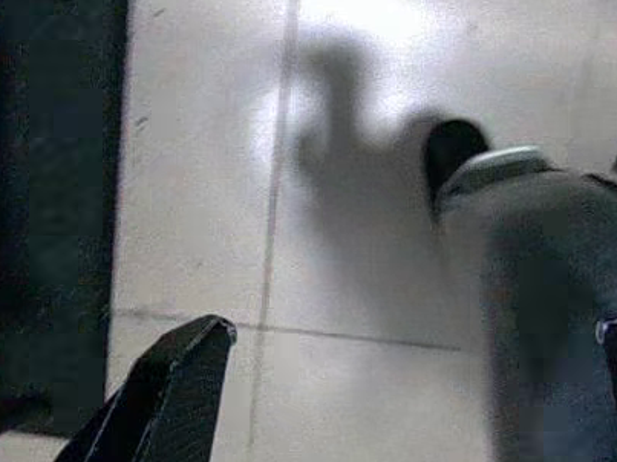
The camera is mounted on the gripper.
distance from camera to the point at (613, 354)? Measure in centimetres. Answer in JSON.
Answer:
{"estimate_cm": 10.3}
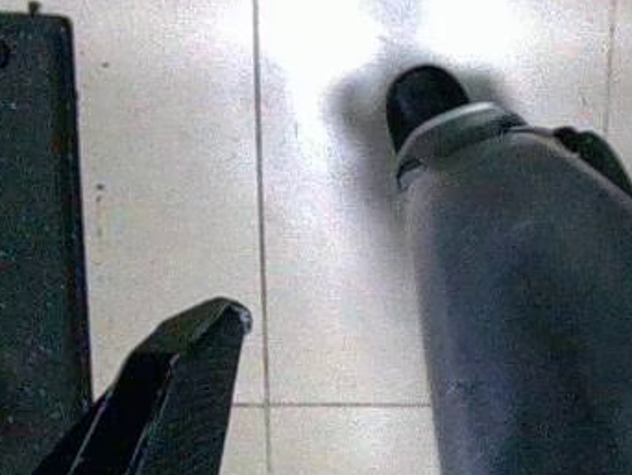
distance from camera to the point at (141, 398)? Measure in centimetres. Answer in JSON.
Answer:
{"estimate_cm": 8.4}
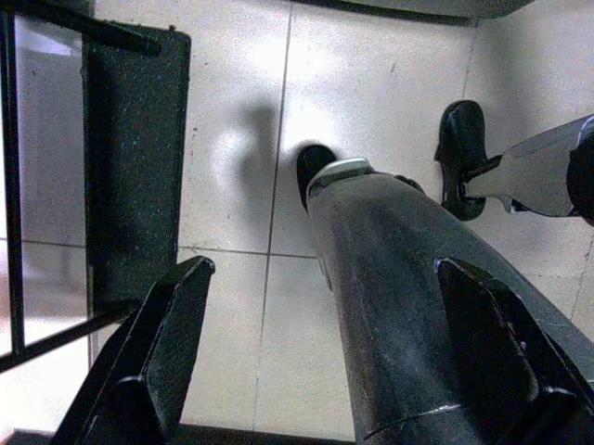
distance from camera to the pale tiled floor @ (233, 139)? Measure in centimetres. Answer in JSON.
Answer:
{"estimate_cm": 57.8}
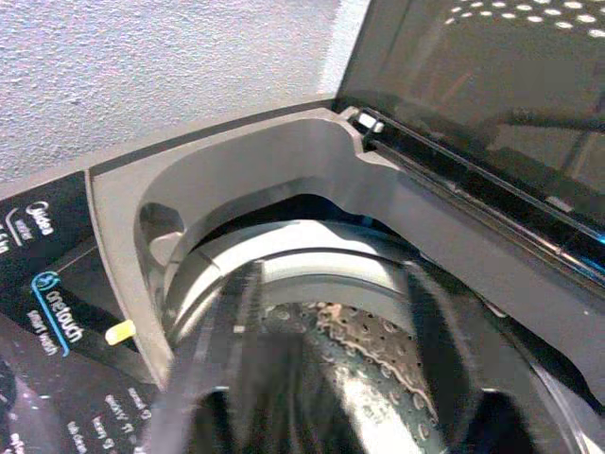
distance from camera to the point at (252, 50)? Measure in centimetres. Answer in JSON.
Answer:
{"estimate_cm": 51.8}
